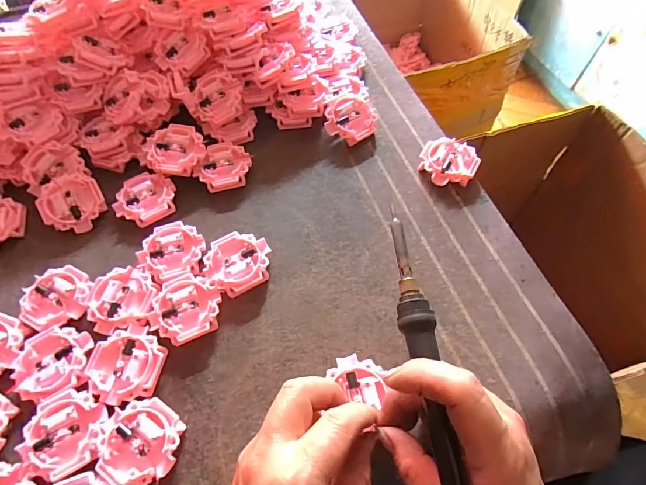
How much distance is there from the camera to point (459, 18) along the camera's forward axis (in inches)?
36.82

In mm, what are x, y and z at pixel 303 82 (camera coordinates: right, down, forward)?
(-20, -164, 403)

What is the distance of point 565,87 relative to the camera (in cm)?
130.1

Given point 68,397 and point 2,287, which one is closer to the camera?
point 68,397

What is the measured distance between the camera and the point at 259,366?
0.972 ft

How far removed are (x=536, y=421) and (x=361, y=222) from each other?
0.202m

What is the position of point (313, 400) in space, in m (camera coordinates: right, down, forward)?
(-0.006, 0.094, 0.234)

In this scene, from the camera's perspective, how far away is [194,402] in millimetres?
285

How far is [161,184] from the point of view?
14.69 inches

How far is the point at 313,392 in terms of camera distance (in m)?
0.235

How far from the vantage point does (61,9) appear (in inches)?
14.53

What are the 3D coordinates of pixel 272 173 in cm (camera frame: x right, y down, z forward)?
(-5.0, -6.9, 39.0)

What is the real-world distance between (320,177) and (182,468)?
26.3 centimetres

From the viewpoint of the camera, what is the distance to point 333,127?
1.298 feet

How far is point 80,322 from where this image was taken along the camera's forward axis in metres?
0.311

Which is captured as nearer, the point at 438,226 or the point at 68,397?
the point at 68,397

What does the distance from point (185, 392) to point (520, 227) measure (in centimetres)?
84.9

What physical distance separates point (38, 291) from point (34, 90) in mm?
192

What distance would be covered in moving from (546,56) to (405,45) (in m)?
0.574

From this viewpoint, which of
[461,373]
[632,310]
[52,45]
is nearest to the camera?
[461,373]

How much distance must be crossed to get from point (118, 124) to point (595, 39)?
1.340 m

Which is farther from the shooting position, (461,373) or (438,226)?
(438,226)

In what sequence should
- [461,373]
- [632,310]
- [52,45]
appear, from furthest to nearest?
[632,310], [52,45], [461,373]
